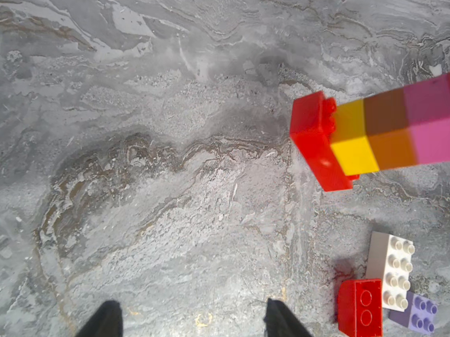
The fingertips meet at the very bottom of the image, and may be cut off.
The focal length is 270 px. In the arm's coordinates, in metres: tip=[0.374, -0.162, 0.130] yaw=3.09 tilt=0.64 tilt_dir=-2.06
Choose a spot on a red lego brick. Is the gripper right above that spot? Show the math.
Red lego brick: at (360, 293)
Where the gripper would land: (149, 251)
Offset right in the picture ≈ 0.186 m
Offset up in the picture ≈ -0.042 m
Picture right, in the arm's axes = (cos(yaw), sin(yaw)) = (cos(3.09), sin(3.09)) = (-0.999, 0.052)
Picture up, in the arm's axes = (-sin(yaw), cos(yaw)) = (-0.052, -0.999)
Move = offset right × picture right + offset up × picture up = 0.186 × (-0.999, 0.052) + (-0.042) × (-0.052, -0.999) = (-0.184, 0.052) m
Target = tip + move = (0.374, -0.162) + (-0.184, 0.052) = (0.190, -0.110) m
Distance to move = √((-0.184)² + 0.052²) = 0.191 m
Lined up (within 0.02 m)? 0.191 ≥ 0.02, so no
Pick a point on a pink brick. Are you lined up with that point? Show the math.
Pink brick: at (437, 136)
Where the gripper would land: (149, 251)
Offset right in the picture ≈ 0.144 m
Offset up in the picture ≈ 0.070 m
Picture right, in the arm's axes = (cos(yaw), sin(yaw)) = (cos(3.09), sin(3.09)) = (-0.999, 0.052)
Picture up, in the arm's axes = (-sin(yaw), cos(yaw)) = (-0.052, -0.999)
Move = offset right × picture right + offset up × picture up = 0.144 × (-0.999, 0.052) + 0.070 × (-0.052, -0.999) = (-0.147, -0.062) m
Target = tip + move = (0.374, -0.162) + (-0.147, -0.062) = (0.227, -0.224) m
Distance to move = √((-0.147)² + (-0.062)²) = 0.160 m
Lined up (within 0.02 m)? 0.160 ≥ 0.02, so no
